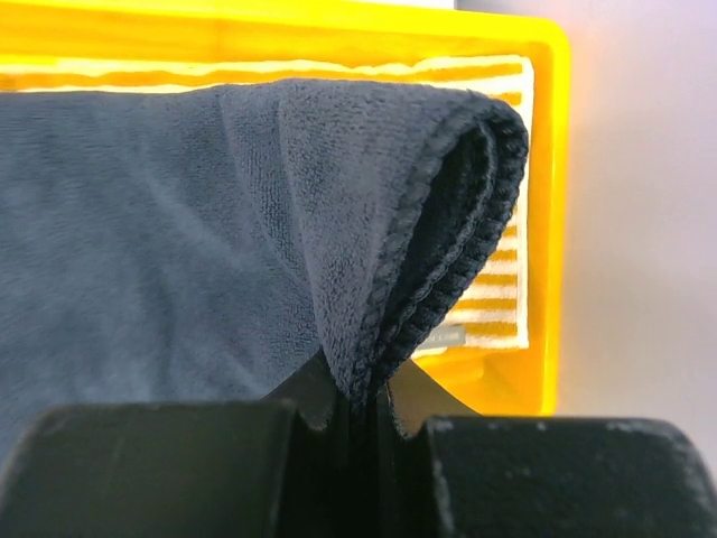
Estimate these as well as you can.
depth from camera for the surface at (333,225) About 105mm.
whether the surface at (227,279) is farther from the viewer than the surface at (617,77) No.
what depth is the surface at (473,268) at About 101mm.
